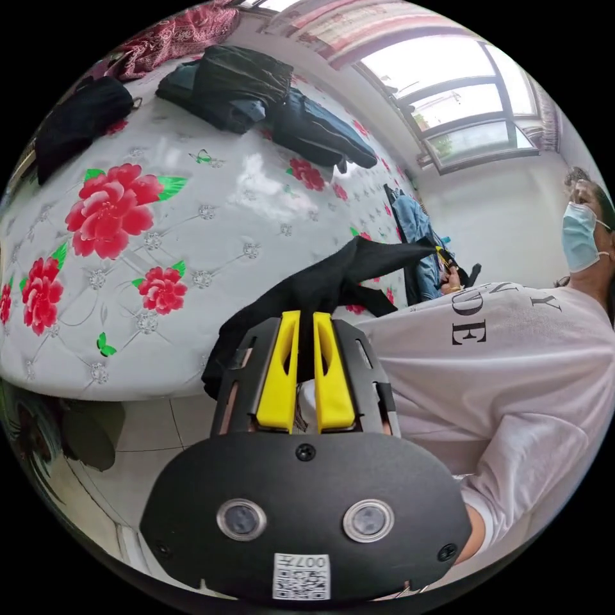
The point at column 465, row 261 sits 1542 mm from the camera.
Between the point at column 168, row 256 and the point at column 232, row 254, the nearer to the camera turns out to be the point at column 168, row 256.
For the point at column 154, row 253 versus the flowered bed at pixel column 192, row 211, the deeper object is the flowered bed at pixel column 192, row 211.
The depth at the point at column 196, row 380 is 239 mm.
The depth at the point at column 216, row 258 is 284 mm.
